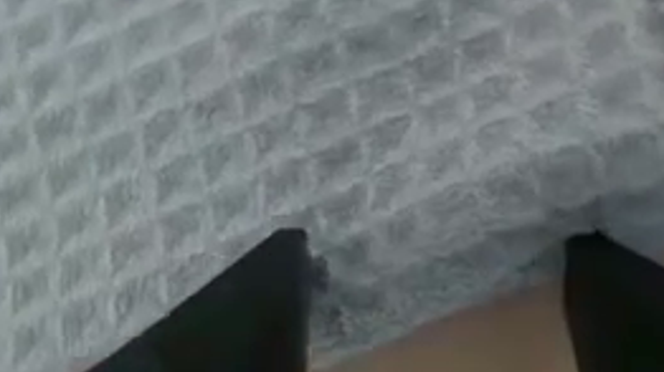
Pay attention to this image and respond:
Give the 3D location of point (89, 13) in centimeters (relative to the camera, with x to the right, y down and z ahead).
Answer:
(-3.5, -2.5, 12.2)

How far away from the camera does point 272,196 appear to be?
116 mm

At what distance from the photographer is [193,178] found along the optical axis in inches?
4.69

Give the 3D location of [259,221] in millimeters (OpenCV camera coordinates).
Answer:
(-10, 5, 117)

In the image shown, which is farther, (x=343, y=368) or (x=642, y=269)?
(x=343, y=368)

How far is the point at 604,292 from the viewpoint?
0.09 m

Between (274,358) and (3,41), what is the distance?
0.07m

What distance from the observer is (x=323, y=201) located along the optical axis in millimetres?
115

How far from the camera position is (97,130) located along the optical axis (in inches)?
4.83

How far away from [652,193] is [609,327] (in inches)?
1.00

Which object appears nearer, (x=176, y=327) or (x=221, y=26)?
(x=176, y=327)

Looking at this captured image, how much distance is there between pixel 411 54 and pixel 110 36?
0.04m

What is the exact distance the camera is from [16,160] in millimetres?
126

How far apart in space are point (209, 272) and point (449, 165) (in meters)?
0.04

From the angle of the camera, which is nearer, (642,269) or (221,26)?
(642,269)

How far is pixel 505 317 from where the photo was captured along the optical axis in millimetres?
117

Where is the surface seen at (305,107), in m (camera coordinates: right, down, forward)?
(-0.004, -0.011, 0.115)

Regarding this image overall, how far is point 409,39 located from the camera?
4.40 inches

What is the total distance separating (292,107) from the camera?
0.12 m

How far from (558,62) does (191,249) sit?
5.7cm

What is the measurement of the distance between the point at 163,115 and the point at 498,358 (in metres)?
0.06
